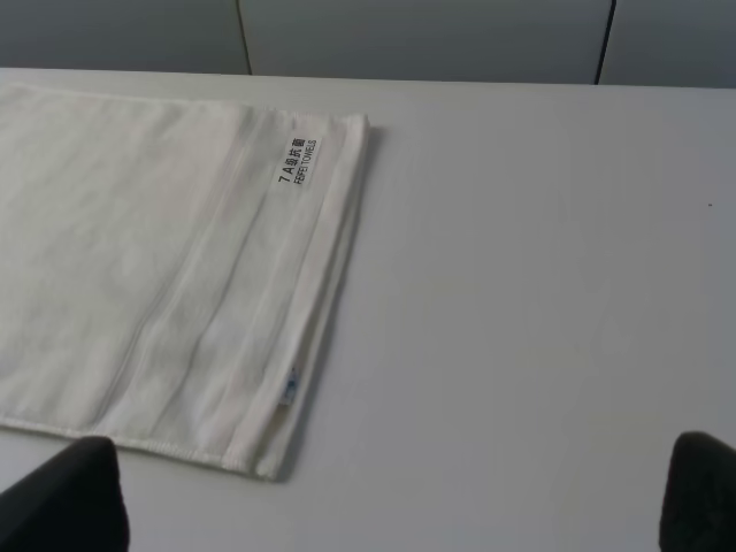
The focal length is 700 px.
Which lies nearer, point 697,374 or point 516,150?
point 697,374

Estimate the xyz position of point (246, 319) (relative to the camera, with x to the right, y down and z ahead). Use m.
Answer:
(-0.081, 0.027, 0.458)

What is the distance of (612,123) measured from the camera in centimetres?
57.9

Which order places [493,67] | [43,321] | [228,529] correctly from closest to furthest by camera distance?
[228,529], [43,321], [493,67]

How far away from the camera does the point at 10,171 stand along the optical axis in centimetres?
56.1

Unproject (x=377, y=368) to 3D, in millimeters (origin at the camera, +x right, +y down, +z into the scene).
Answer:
(4, 56, 432)

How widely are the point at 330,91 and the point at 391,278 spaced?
225 mm

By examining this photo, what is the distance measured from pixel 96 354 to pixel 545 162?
35.5 cm

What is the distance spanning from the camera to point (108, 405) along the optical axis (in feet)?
1.378

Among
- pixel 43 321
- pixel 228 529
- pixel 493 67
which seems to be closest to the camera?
pixel 228 529

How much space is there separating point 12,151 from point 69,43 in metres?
0.247

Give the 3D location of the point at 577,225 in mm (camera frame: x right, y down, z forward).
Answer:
(149, -38, 506)

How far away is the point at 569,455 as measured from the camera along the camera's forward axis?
0.391 meters

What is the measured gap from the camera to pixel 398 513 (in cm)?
37.3

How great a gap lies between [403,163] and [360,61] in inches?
9.38

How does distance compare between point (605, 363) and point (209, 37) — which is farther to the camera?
point (209, 37)

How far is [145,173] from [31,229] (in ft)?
0.305

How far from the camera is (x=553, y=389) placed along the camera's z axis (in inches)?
16.51

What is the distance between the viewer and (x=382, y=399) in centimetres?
41.8

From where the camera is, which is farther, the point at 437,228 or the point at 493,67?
the point at 493,67

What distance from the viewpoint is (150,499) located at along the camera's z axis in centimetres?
38.2

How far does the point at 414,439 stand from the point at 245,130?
311 millimetres

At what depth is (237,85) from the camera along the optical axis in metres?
0.636
